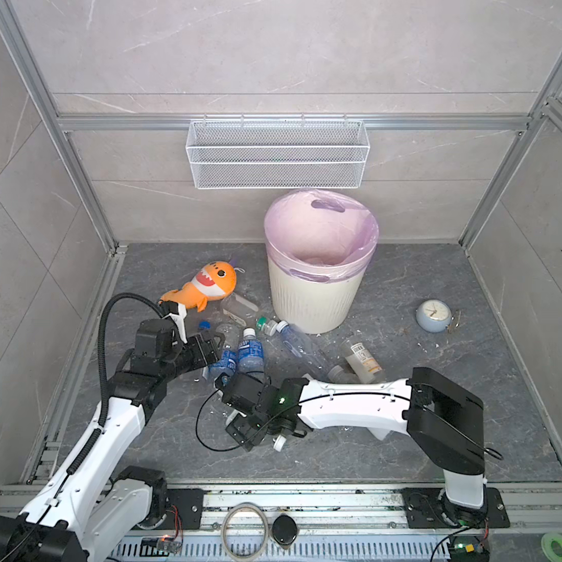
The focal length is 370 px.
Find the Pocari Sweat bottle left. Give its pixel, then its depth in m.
(227, 364), 0.892 m
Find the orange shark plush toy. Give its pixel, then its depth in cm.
(214, 280), 101.7 cm
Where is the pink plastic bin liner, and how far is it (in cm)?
(323, 236), 101.7 cm
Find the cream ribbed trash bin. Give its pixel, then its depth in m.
(300, 304), 0.904 m
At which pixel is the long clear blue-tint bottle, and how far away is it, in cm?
(297, 340), 94.5 cm
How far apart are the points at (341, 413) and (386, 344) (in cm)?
50.2
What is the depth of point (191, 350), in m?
0.731
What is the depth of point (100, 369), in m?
0.568
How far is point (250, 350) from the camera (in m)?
0.911
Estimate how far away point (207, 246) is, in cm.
122.6
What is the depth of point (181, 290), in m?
1.070
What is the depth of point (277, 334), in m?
1.001
